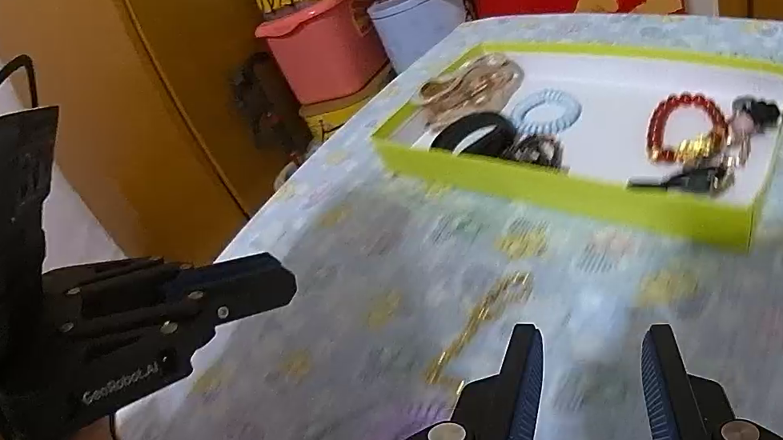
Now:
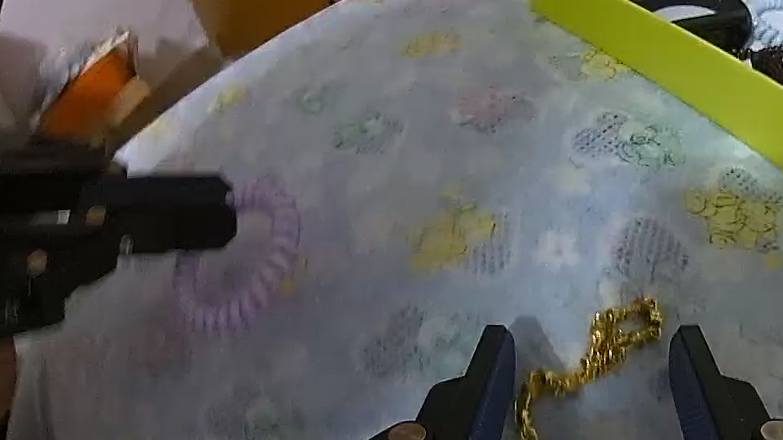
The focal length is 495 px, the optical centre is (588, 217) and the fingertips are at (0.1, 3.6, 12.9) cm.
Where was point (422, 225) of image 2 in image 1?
[366, 310]
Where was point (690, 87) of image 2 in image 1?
[484, 185]
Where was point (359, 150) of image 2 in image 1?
[320, 289]
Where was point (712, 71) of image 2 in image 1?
[491, 174]
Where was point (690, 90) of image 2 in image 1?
[485, 186]
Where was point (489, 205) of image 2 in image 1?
[396, 287]
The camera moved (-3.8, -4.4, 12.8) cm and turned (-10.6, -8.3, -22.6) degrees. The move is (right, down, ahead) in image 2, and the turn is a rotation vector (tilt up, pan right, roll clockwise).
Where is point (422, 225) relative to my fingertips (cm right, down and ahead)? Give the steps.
Match in image 1: (366, 310)
Lens distortion: large, but it has little effect on this depth
Corrected for the turn = (366, 310) rotated by (10.6, 8.3, 22.6) degrees = (446, 144)
Shift in y = 144 - 225 = -81 px
Pixels from centre = 144 - 217 = -73 px
Depth = (focal length * move down - pixels from centre * move ahead) / shift = (495 * (-4.4) - (-73) * 12.8) / (-81) = (-2178 - (-934.4)) / (-81) = -1243.6 / (-81) = 15.4 cm
Right of the camera ≈ -5.4 cm
Down from the camera ≈ 0.2 cm
From the fingertips = (right, down, depth) - fingertips = (-5.4, 0.2, 15.4) - (0.1, 3.6, 12.9) = (-5.5, -3.4, 2.5) cm
Between the fingers? no
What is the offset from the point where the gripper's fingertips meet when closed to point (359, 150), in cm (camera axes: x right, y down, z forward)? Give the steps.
Match in image 1: (320, 289)
Lens distortion: too large to triangulate
Depth by eye ≈ 17.6 cm
Right of the camera ≈ -8.9 cm
Down from the camera ≈ -2.6 cm
From the fingertips = (right, down, depth) - fingertips = (-8.9, -2.6, 17.6) - (0.1, 3.6, 12.9) = (-9.0, -6.2, 4.7) cm
Between the fingers? no
